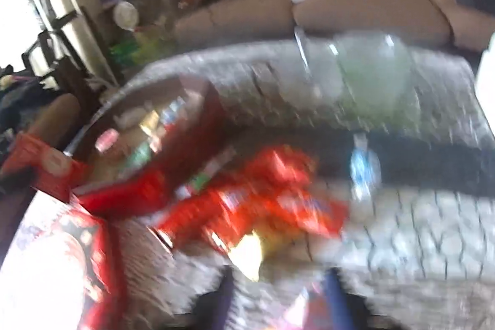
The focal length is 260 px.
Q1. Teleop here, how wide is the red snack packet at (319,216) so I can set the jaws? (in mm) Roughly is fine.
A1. 33 mm

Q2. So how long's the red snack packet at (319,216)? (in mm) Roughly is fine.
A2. 73 mm

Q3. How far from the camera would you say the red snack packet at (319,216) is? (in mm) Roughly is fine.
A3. 233 mm

